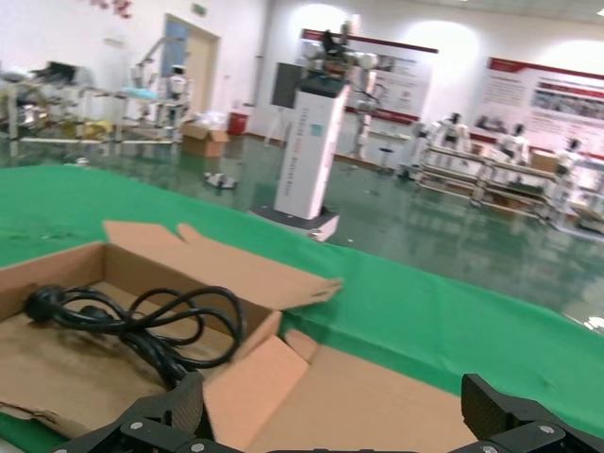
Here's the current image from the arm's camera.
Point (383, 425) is 0.6 inches above the table.
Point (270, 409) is 1.0 inches above the table.
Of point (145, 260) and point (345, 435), point (145, 260) is higher.
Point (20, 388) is 0.0 inches above the table.
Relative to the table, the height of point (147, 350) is 1.2 inches.
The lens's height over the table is 10.0 inches.
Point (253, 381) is 1.5 inches above the table.
